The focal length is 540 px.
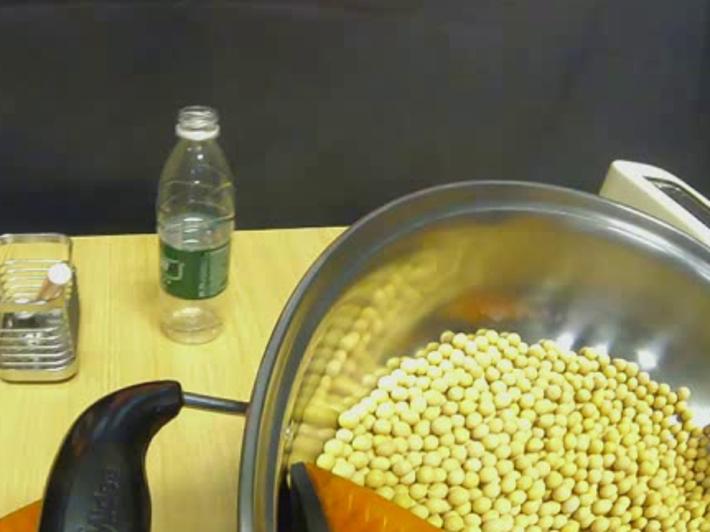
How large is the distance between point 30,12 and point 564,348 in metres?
0.53

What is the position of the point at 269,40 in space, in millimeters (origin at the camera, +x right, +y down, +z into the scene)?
(-73, -254, 477)

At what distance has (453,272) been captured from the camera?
8.12 inches

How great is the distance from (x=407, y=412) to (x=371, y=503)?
76 mm

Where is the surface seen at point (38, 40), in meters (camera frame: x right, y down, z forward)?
(-0.287, -0.248, 0.391)

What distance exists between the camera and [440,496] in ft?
0.55

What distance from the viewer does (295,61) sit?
49.8cm

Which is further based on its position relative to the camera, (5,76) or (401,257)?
(5,76)

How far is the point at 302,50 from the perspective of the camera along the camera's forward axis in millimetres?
494

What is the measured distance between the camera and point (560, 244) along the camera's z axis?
0.707 ft

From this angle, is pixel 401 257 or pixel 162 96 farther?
pixel 162 96

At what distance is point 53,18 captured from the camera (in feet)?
1.27

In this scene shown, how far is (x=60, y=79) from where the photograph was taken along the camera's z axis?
0.42 meters

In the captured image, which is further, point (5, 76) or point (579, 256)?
point (5, 76)

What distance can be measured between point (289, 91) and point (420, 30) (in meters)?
0.17

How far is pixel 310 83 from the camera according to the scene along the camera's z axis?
1.685 feet

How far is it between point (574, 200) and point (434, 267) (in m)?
0.07

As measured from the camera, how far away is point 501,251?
210mm

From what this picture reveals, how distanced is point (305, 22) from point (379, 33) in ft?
0.27

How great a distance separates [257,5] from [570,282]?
0.42m

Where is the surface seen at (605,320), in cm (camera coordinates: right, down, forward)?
(12.4, 3.1, 23.6)
